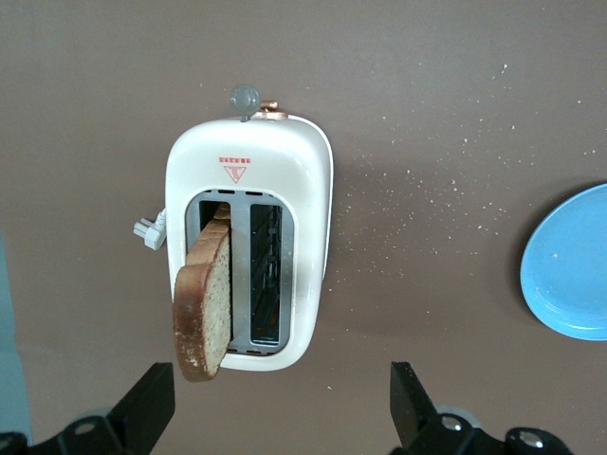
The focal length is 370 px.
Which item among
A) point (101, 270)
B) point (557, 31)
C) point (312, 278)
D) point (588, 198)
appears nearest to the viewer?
point (312, 278)

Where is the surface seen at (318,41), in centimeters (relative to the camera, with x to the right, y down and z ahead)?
(1.2, -20.3, 39.0)

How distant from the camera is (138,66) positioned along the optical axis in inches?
16.25

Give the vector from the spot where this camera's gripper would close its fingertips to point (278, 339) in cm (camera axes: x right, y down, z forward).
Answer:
(-1.6, 3.7, 17.1)

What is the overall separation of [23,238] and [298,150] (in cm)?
44.5

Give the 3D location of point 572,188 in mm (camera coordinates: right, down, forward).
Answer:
(303, -50, 415)

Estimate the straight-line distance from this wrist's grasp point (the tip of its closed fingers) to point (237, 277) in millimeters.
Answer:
155

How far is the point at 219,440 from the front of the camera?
584 millimetres

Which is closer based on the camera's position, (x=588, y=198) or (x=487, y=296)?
(x=588, y=198)

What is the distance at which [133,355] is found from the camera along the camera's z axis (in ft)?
1.78

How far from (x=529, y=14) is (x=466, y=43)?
0.06m

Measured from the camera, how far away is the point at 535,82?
15.16 inches

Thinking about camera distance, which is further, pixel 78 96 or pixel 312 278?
pixel 78 96

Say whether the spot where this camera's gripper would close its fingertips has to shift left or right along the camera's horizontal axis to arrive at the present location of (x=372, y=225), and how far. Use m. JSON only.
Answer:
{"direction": "right", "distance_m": 0.090}

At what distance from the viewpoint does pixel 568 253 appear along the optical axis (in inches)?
16.98

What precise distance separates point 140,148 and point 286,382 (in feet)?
1.24

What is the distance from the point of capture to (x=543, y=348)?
0.48 m

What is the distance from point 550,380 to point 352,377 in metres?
0.27

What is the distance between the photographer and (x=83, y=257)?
49.6 centimetres

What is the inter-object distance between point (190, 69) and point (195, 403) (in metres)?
0.47

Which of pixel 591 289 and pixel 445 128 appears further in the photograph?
pixel 591 289

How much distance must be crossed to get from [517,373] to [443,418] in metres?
0.48

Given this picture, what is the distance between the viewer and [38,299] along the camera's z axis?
52.4 cm

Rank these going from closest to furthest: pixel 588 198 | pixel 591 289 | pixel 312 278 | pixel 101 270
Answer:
pixel 312 278, pixel 588 198, pixel 591 289, pixel 101 270

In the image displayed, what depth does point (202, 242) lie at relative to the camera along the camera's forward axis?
0.887 feet

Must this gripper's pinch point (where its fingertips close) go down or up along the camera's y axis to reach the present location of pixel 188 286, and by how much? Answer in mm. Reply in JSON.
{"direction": "up", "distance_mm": 27}

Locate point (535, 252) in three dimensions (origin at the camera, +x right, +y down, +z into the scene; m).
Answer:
(0.269, 0.025, 0.429)
